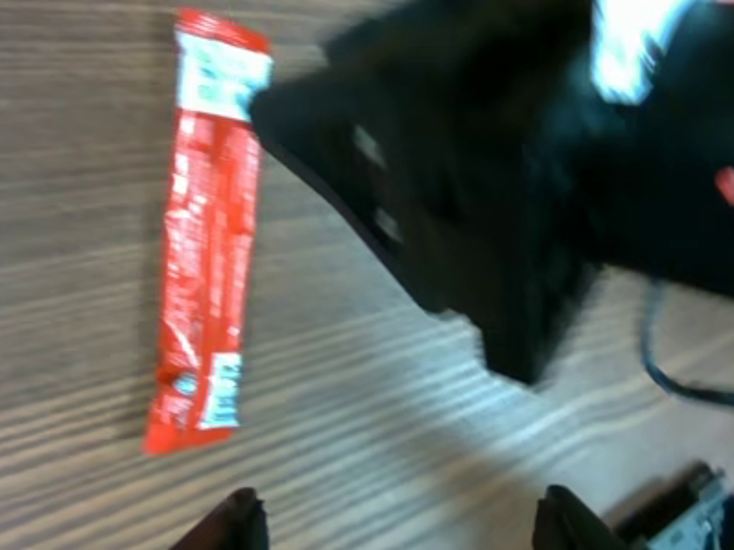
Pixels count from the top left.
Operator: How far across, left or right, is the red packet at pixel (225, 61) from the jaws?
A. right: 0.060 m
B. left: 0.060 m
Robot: B.
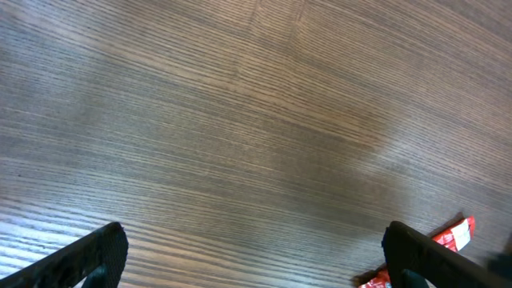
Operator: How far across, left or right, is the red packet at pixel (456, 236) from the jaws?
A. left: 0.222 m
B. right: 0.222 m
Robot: B.
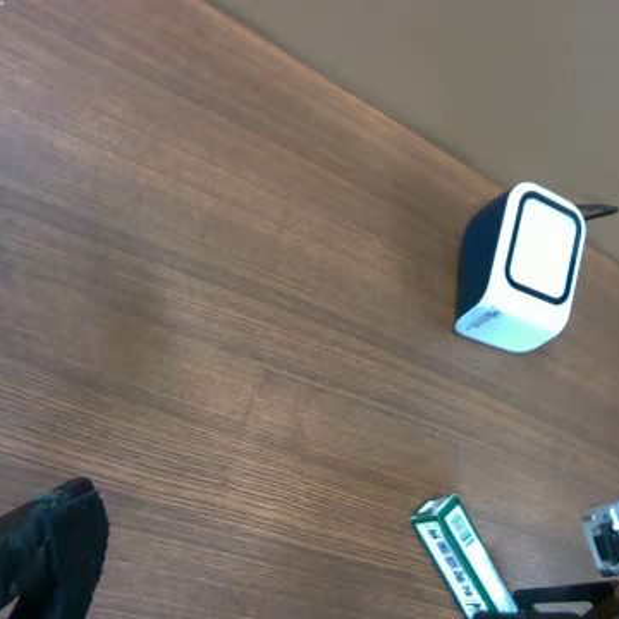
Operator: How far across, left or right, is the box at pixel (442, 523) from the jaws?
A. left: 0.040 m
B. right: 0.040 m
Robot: B.
